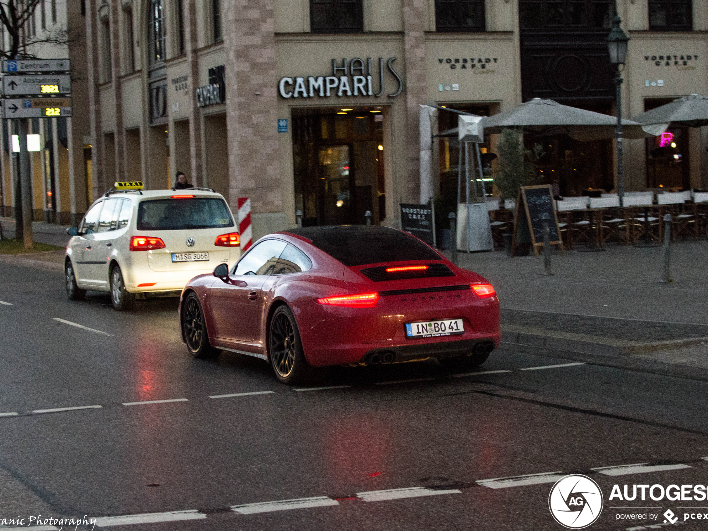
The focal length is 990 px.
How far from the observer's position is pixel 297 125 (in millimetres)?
28948

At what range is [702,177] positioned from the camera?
27.8m

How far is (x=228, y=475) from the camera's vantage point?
5713 mm

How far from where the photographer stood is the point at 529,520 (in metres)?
4.77

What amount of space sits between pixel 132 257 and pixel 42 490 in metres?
9.31

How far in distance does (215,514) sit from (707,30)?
26.5 m

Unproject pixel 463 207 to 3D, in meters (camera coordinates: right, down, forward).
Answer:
(2.37, -1.25, 21.57)

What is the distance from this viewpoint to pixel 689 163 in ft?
91.8

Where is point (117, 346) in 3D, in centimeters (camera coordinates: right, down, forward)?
(-268, 91, 1127)

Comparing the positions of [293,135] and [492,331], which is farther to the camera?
[293,135]

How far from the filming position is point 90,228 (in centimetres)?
1644

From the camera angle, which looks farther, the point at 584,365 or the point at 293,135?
the point at 293,135

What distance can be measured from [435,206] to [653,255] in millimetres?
5930

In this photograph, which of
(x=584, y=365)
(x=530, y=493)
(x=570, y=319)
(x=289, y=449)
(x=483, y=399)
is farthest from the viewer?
(x=570, y=319)

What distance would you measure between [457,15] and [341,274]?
2000 cm

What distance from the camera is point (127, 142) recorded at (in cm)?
3722

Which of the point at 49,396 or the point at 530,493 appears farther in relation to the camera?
the point at 49,396

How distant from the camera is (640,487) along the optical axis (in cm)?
523

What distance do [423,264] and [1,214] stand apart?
5590 centimetres

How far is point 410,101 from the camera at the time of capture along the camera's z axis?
86.0 ft

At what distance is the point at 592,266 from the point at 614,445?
11.4m

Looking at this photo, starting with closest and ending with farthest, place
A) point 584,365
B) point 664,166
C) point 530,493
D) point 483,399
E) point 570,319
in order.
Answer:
point 530,493 → point 483,399 → point 584,365 → point 570,319 → point 664,166

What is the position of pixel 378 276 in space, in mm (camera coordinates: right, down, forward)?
(204, 90, 8188)
